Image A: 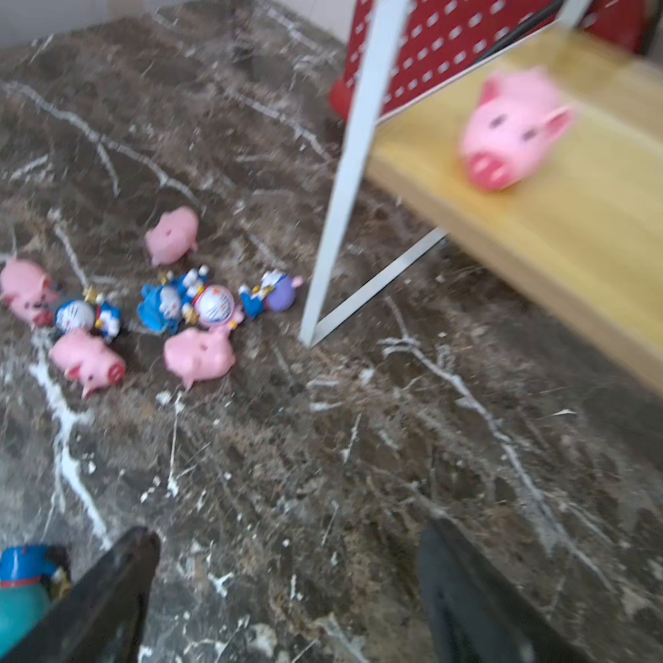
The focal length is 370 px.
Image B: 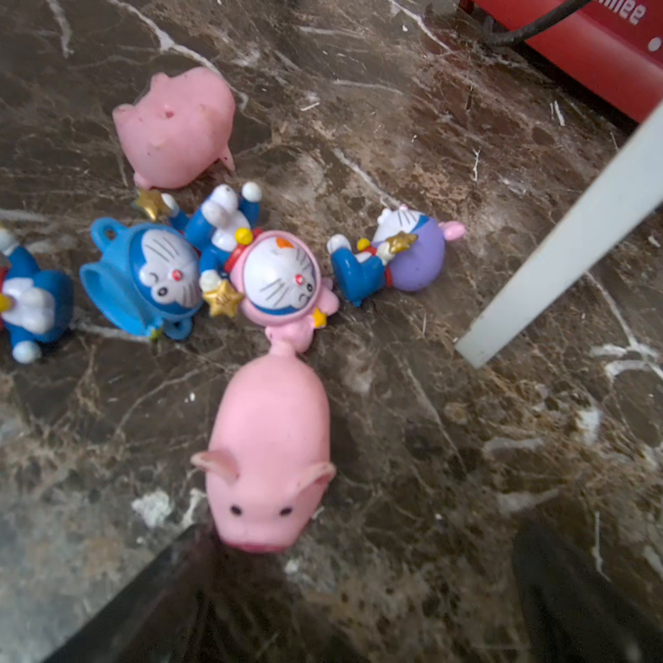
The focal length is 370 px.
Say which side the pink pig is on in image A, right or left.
right
